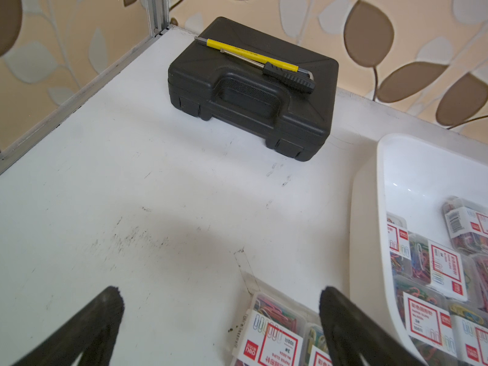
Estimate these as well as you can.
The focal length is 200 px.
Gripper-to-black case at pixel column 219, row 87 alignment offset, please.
left by 0.3 cm / up by 7.0 cm

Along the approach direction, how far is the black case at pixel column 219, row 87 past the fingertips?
25.1 cm

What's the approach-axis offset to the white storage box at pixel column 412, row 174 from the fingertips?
19.5 cm

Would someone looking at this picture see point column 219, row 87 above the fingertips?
yes

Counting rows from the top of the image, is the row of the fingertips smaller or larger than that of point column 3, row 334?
smaller

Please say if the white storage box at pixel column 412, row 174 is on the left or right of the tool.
right

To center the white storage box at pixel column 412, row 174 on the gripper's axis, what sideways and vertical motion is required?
right by 26.6 cm / down by 3.1 cm

